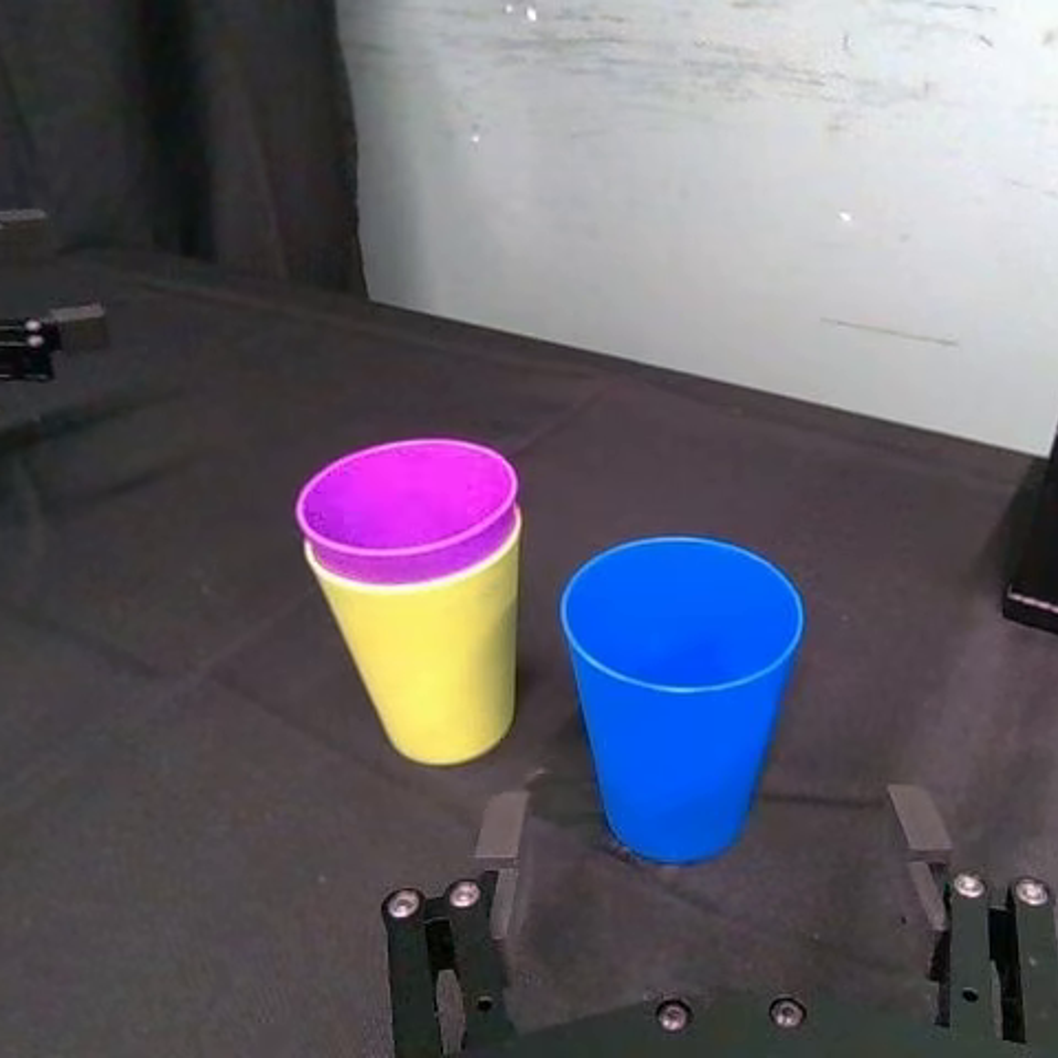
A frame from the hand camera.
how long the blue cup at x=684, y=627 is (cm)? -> About 9.1 centimeters, I think.
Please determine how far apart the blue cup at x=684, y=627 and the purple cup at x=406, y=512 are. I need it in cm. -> Estimated: 9.9 centimeters.
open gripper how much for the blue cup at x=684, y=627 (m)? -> Somewhere near 0.055 meters.
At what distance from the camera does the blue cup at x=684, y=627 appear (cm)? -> It's about 26.8 centimeters away.
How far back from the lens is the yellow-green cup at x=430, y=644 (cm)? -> Depth: 25.1 centimeters.
